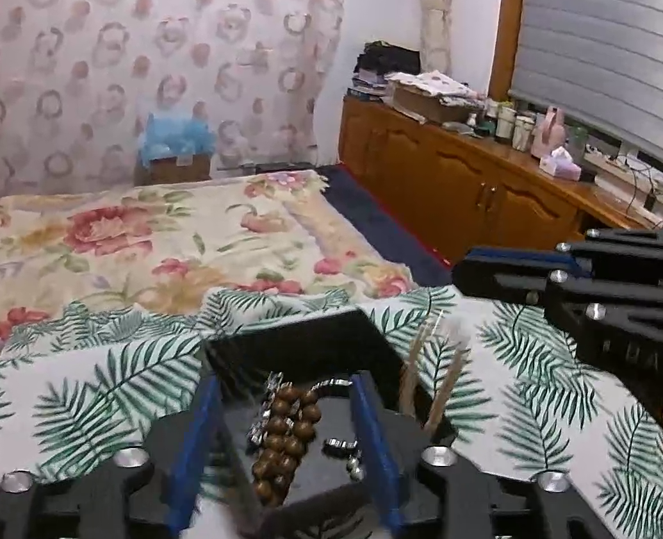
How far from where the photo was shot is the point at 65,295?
72.8cm

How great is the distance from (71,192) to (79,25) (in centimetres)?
86.8

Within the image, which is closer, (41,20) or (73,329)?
(73,329)

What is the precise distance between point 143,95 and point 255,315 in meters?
1.592

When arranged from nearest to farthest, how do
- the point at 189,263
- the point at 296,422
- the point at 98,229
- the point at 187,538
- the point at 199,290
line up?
the point at 187,538
the point at 296,422
the point at 199,290
the point at 189,263
the point at 98,229

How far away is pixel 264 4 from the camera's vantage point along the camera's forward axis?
1680mm

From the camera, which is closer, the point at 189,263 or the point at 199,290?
the point at 199,290

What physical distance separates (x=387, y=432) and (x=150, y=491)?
0.190 ft

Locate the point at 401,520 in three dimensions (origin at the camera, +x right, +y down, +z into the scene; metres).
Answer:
(0.015, 0.048, 0.065)

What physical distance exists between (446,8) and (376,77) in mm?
595

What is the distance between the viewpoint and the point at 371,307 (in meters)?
0.394

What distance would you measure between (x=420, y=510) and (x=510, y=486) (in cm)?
2.3

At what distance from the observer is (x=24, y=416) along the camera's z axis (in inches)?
8.45

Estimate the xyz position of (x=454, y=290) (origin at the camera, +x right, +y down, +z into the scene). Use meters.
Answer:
(0.144, 0.024, 0.446)

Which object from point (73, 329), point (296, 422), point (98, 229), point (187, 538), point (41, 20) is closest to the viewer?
point (187, 538)

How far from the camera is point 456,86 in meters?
1.705

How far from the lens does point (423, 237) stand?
184.3 centimetres

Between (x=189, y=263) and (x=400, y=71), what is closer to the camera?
(x=189, y=263)

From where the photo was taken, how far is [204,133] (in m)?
1.855

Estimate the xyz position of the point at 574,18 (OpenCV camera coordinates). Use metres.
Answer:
(1.160, -1.148, 1.280)

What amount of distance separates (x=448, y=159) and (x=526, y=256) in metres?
1.599

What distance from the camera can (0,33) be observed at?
1.080 metres

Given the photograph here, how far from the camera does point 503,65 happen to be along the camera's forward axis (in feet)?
5.526
